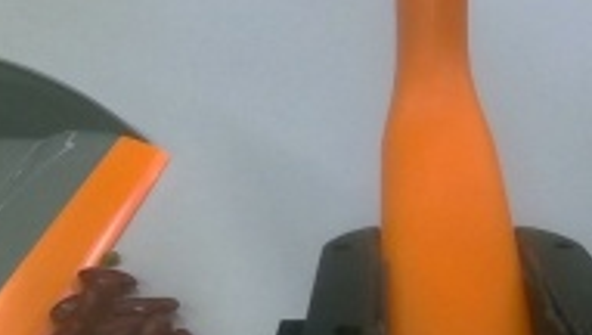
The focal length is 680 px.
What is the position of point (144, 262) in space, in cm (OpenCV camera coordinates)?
(-4.3, 2.8, 19.9)

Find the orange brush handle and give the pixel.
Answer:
(447, 262)

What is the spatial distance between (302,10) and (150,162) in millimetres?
113

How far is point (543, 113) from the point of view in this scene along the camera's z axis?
9.53 inches

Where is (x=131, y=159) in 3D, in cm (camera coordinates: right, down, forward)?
(-5.3, -0.2, 23.2)

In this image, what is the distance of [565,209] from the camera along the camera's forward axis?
0.668ft

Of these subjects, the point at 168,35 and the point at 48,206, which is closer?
the point at 48,206

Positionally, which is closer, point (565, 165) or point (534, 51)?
point (565, 165)

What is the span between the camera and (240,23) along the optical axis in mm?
301

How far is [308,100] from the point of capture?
0.837 feet

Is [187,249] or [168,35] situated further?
[168,35]

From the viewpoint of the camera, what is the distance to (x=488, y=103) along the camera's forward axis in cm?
24.8

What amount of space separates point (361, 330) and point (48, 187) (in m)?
0.171

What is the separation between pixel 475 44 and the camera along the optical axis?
28.0 cm

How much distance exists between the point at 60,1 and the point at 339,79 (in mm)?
138

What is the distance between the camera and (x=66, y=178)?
22.7cm

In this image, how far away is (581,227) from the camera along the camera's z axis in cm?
19.7

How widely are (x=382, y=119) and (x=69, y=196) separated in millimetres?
107
